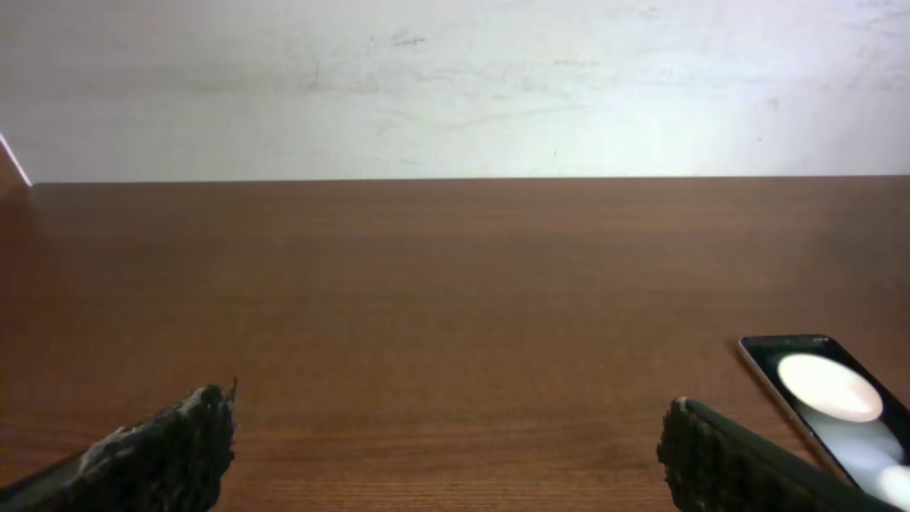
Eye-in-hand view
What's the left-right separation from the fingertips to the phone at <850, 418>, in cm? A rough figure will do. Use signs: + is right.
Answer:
25
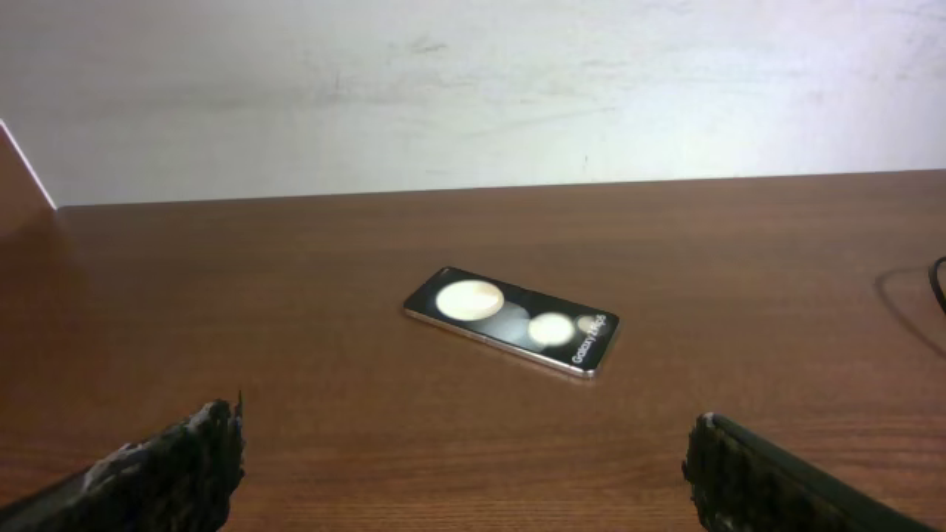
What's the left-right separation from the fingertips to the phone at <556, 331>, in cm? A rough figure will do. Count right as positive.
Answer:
6
